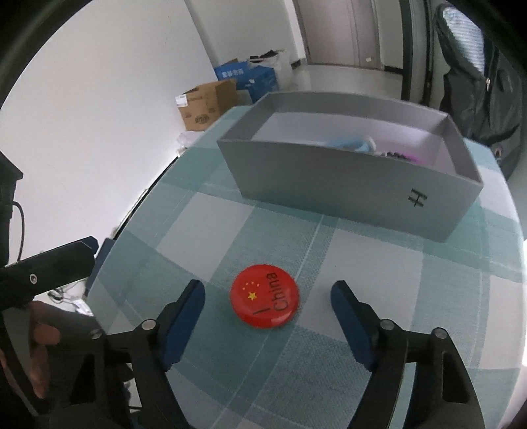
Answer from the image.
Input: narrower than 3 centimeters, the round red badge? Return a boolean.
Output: False
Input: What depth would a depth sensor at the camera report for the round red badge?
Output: About 11.7 centimeters.
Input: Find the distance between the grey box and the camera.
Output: About 11.5 centimeters.
